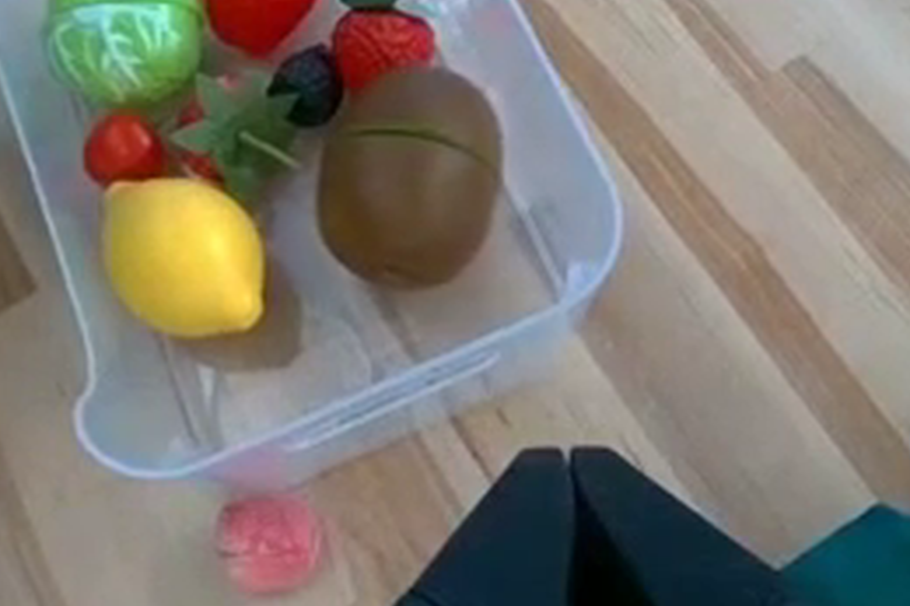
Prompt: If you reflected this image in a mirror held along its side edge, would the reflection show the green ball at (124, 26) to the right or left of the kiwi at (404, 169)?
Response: right

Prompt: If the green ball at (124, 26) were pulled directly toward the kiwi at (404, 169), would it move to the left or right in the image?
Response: right

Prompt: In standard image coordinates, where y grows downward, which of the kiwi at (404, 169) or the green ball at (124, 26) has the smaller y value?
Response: the green ball

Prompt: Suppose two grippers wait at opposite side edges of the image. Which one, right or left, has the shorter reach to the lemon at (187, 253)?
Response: left

